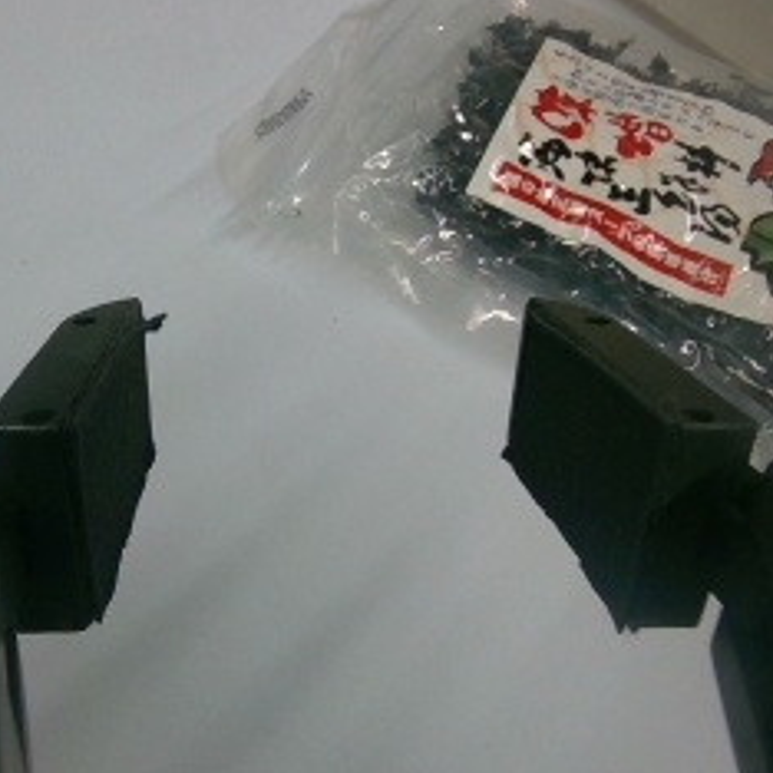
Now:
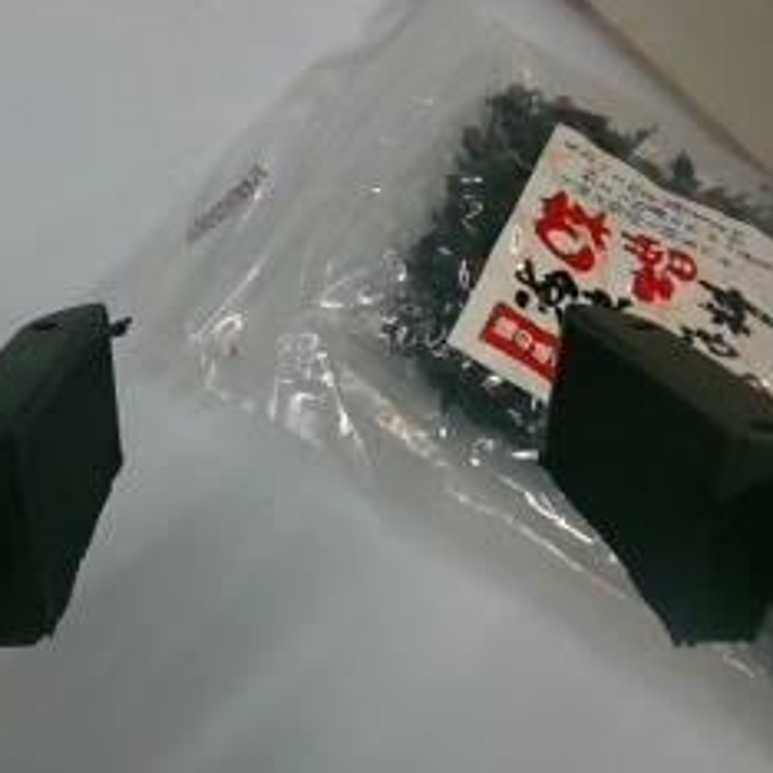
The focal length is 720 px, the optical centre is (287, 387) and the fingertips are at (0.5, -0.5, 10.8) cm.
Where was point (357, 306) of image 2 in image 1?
[393, 167]
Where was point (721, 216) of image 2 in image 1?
[692, 96]
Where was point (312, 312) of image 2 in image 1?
[357, 175]
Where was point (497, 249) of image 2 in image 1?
[501, 126]
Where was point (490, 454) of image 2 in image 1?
[508, 272]
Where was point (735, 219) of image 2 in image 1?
[704, 97]
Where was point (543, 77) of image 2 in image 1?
[535, 8]
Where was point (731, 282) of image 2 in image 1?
[703, 141]
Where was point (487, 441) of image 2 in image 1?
[505, 259]
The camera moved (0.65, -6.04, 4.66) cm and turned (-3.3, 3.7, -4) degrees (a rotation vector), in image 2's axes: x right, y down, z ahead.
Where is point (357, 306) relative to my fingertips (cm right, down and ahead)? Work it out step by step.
In image 1: (393, 167)
Lens distortion: small
Without the rotation = (393, 167) rotated by (3.3, -3.7, 4) degrees = (364, 129)
Disparity in y = 129 - 306 = -177 px
Pixels from centre = 129 - 387 = -258 px
Depth = (focal length * move down - pixels from centre * move ahead) / disparity = (720 * (-6.04) - (-258) * 4.66) / (-177) = (-4348.8 - (-1202.28)) / (-177) = -3146.52 / (-177) = 17.8 cm
Right of the camera = (x - centre x) * depth / focal length = (357 - 287) * 17.8 / 720 = 1.7 cm
Down from the camera = (y - centre y) * depth / focal length = (306 - 387) * 17.8 / 720 = -2.0 cm
From the fingertips = (right, down, depth) - fingertips = (1.7, -2.0, 17.8) - (0.5, -0.5, 10.8) = (1.2, -1.5, 7.0) cm
Would the fingertips close on that exact spot? no
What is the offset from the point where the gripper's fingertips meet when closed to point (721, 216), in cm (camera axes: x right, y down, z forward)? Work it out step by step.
In image 1: (692, 96)
Lens distortion: small
Without the rotation = (692, 96) rotated by (3.3, -3.7, 4) degrees = (662, 85)
Disparity in y = 85 - 216 = -131 px
Pixels from centre = 85 - 387 = -302 px
Depth = (focal length * move down - pixels from centre * move ahead) / disparity = (720 * (-6.04) - (-302) * 4.66) / (-131) = (-4348.8 - (-1407.32)) / (-131) = -2941.48 / (-131) = 22.5 cm
Right of the camera ~ 13.8 cm
Down from the camera ~ -5.4 cm
From the fingertips = (right, down, depth) - fingertips = (13.8, -5.4, 22.5) - (0.5, -0.5, 10.8) = (13.3, -4.9, 11.7) cm
Would the fingertips close on that exact spot? no
